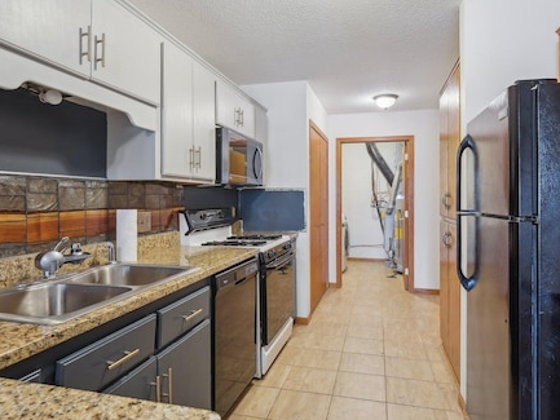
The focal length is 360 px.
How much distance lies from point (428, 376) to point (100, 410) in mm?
2453

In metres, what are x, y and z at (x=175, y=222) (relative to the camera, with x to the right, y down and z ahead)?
(-0.77, 0.09, 2.66)

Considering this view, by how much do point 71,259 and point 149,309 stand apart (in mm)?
537

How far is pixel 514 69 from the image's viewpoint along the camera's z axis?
198 centimetres

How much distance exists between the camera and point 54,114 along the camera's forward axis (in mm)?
1706

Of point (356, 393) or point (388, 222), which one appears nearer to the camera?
point (356, 393)

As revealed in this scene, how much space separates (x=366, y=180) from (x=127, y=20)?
580 cm

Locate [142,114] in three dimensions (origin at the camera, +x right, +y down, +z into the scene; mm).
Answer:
(-689, -483, 1816)

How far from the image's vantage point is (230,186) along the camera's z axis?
11.1 ft

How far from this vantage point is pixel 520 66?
1969mm

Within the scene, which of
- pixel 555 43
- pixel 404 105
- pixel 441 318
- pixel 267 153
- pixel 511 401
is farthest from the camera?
pixel 404 105

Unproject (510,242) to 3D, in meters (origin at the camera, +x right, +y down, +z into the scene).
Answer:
(0.82, 0.11, 1.26)

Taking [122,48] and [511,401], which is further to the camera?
[122,48]

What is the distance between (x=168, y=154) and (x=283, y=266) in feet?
4.46

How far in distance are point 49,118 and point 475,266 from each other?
2.13 m

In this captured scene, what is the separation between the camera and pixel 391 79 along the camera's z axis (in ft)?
11.4

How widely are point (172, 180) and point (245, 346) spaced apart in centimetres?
109

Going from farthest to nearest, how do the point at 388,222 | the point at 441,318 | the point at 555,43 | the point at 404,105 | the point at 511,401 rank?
the point at 388,222, the point at 404,105, the point at 441,318, the point at 555,43, the point at 511,401

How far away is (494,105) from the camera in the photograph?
143 centimetres

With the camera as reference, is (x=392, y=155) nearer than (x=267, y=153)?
No

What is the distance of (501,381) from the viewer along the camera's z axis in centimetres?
138

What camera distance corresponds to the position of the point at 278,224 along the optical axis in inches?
141

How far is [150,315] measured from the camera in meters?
1.37
